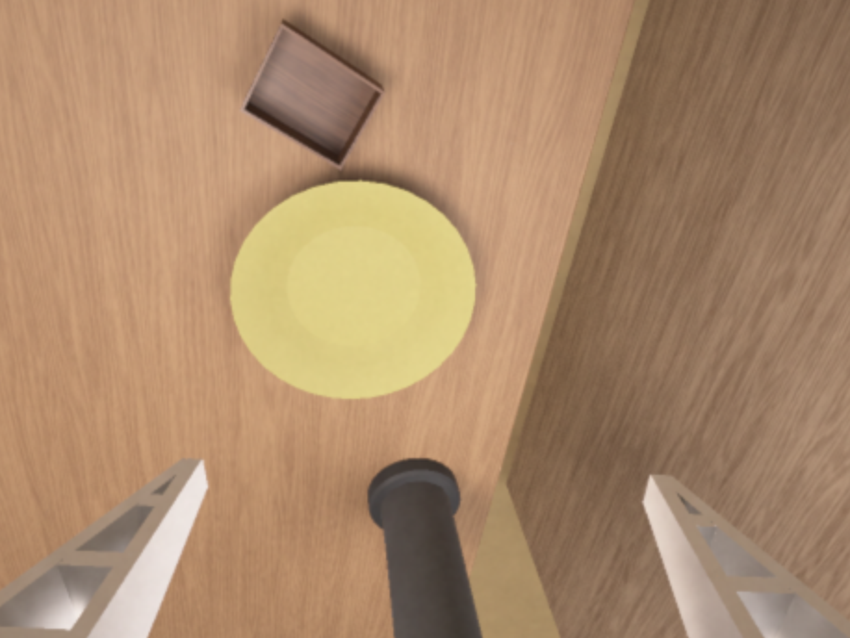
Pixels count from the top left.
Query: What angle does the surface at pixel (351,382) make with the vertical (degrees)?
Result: 59°
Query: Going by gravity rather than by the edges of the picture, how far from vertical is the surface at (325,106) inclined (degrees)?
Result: 90°
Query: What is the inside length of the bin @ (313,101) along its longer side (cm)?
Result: 6.7 centimetres
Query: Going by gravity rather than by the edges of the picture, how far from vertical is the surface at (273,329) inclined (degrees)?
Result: 60°
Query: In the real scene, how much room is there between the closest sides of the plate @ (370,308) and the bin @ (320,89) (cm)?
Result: 0.9 centimetres
